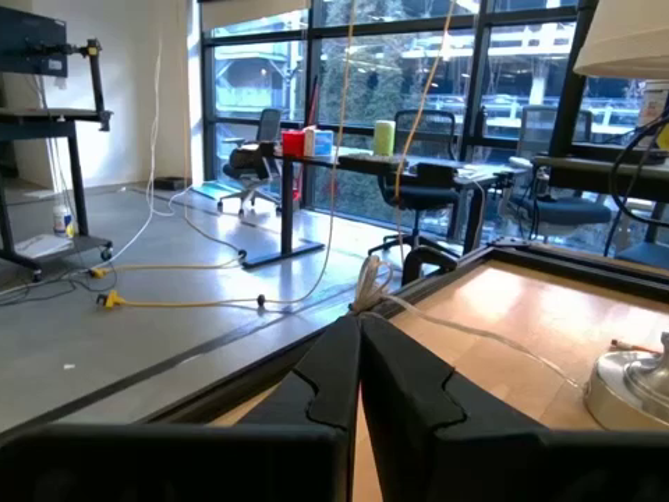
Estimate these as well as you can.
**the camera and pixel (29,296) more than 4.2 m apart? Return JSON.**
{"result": false}

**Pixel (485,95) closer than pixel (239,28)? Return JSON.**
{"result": true}

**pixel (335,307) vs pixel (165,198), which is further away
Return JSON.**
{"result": "pixel (165,198)"}

